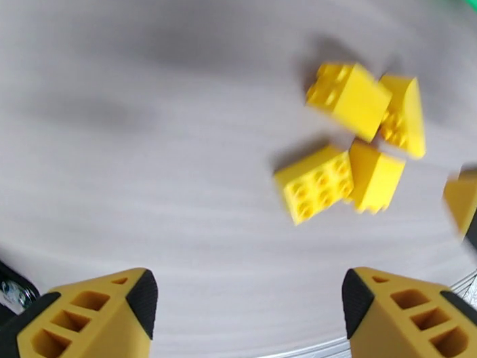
the yellow brick at (377,172) side relative to gripper (left/right) = right
fingertip-to-yellow lego at (345,91) displacement (m; count right and down and forward as positive) = [0.057, -0.046, 0.090]
the yellow brick at (377,172) z-depth (m) = 0.176
